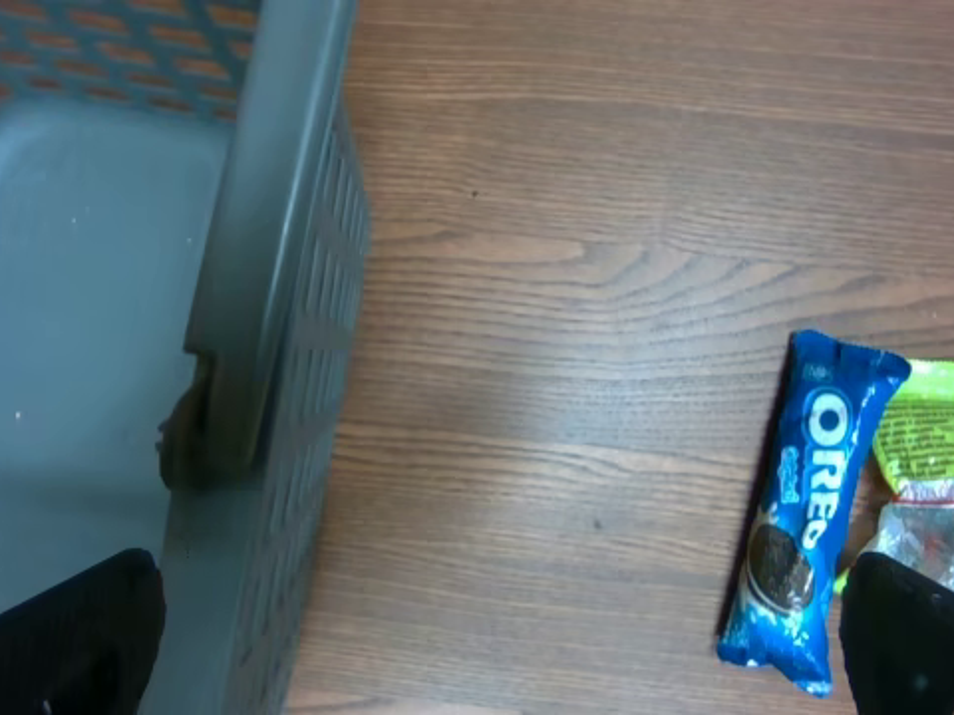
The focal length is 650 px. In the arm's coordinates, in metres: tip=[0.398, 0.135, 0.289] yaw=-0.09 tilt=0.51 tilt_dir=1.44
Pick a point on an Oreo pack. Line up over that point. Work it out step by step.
Oreo pack: pixel (845, 376)
Where the gripper would land: (482, 440)
Offset right in the picture ≈ 0.205 m
Offset up in the picture ≈ 0.039 m
Picture right, in the arm's axes = (cos(yaw), sin(yaw)) = (cos(-0.09), sin(-0.09)) = (0.996, -0.090)
Picture up, in the arm's axes = (-sin(yaw), cos(yaw)) = (0.090, 0.996)
Move = offset right × picture right + offset up × picture up = 0.205 × (0.996, -0.090) + 0.039 × (0.090, 0.996) = (0.208, 0.020) m
Goal = tip + move = (0.398, 0.135) + (0.208, 0.020) = (0.606, 0.155) m
Distance to move = √(0.208² + 0.020²) = 0.209 m
Lined up to begin with (within 0.02 m)? 0.209 ≥ 0.02, so no
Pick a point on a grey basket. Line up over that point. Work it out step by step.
Grey basket: pixel (64, 118)
Where the gripper would land: (482, 440)
Offset right in the picture ≈ -0.249 m
Offset up in the picture ≈ 0.189 m
Picture right, in the arm's axes = (cos(yaw), sin(yaw)) = (cos(-0.09), sin(-0.09)) = (0.996, -0.090)
Picture up, in the arm's axes = (-sin(yaw), cos(yaw)) = (0.090, 0.996)
Move = offset right × picture right + offset up × picture up = -0.249 × (0.996, -0.090) + 0.189 × (0.090, 0.996) = (-0.231, 0.211) m
Goal = tip + move = (0.398, 0.135) + (-0.231, 0.211) = (0.167, 0.346) m
Distance to move = √((-0.231)² + 0.211²) = 0.313 m
Lined up to begin with (within 0.02 m)? 0.313 ≥ 0.02, so no
